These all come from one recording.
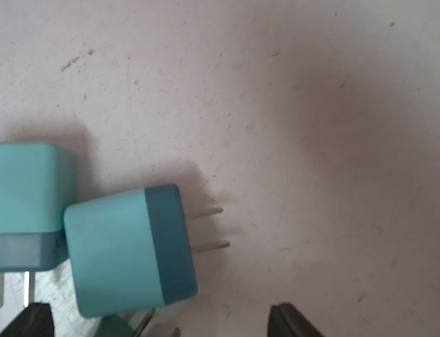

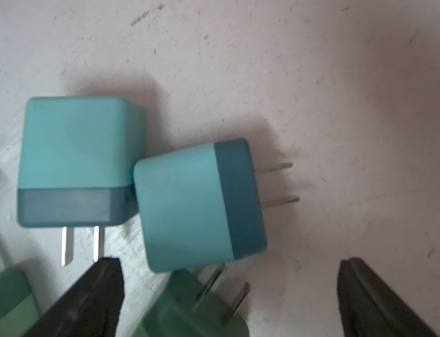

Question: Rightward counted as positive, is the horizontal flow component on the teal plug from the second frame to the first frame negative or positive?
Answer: negative

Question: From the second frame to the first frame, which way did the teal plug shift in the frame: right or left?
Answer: left

